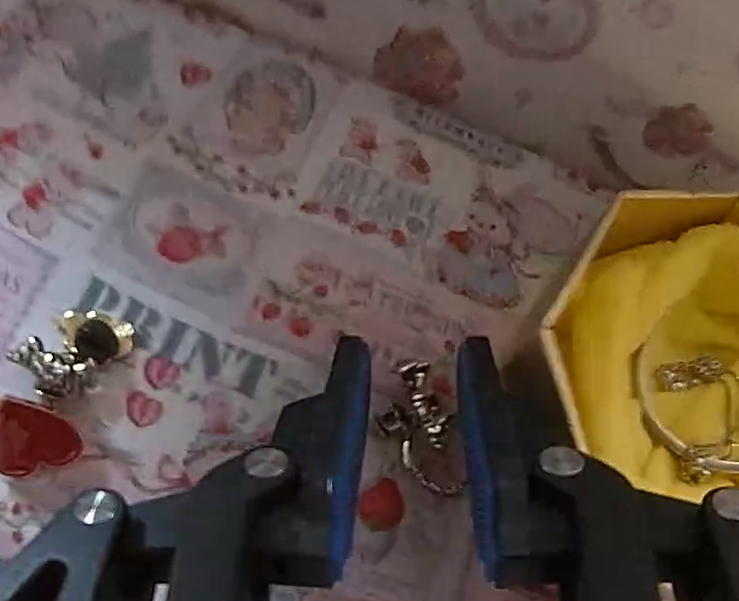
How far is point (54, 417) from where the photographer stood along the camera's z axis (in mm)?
109

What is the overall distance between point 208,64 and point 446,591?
0.542 ft

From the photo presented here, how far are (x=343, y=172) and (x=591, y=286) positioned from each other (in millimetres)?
77

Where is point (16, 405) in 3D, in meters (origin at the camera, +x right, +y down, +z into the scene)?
(-0.075, 0.025, 0.103)

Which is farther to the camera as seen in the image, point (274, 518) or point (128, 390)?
point (128, 390)

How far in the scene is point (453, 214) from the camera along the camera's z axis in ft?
0.542

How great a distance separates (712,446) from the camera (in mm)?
132

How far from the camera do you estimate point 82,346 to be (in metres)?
0.124

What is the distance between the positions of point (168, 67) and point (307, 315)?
0.093 metres

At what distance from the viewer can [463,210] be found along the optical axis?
0.167 metres

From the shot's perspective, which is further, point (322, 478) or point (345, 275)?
point (345, 275)

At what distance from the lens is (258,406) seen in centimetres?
13.0

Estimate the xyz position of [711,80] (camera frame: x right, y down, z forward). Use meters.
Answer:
(0.098, -0.060, 0.133)

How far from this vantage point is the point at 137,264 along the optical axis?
5.44 inches

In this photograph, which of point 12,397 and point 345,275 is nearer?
point 12,397

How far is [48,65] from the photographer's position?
0.153 meters

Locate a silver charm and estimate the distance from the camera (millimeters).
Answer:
[419,422], 137 millimeters

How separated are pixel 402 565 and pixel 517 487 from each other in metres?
0.055
